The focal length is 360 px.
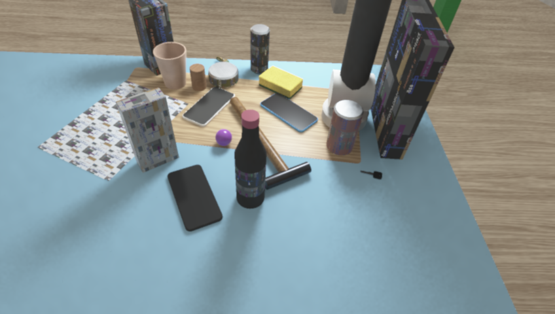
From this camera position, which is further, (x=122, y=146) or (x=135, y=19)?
(x=135, y=19)

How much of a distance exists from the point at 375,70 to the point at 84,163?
84.3 centimetres

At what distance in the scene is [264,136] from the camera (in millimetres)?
865

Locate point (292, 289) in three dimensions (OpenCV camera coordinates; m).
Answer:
(0.027, 0.235, 0.645)

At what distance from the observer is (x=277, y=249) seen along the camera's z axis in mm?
695

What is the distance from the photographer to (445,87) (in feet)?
7.713

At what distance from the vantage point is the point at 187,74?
105.3cm

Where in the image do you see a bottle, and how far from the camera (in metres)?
(250, 163), 0.650 metres

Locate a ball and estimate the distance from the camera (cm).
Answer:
(223, 137), 84.2 cm

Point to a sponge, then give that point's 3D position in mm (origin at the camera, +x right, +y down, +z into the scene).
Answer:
(281,82), at (10, -207, 1001)

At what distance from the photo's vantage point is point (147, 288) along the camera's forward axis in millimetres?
632

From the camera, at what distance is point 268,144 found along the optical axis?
0.846 meters

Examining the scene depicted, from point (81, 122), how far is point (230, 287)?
57.1 centimetres

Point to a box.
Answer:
[148,128]

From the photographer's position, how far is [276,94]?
3.285 ft

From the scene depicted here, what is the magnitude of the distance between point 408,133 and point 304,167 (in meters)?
0.242

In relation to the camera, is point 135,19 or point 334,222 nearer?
point 334,222

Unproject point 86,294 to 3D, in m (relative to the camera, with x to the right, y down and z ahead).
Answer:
(-0.325, 0.235, 0.619)

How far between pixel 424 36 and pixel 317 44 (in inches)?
80.62

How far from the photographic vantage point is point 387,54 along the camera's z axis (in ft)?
2.869

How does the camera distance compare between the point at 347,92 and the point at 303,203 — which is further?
the point at 347,92
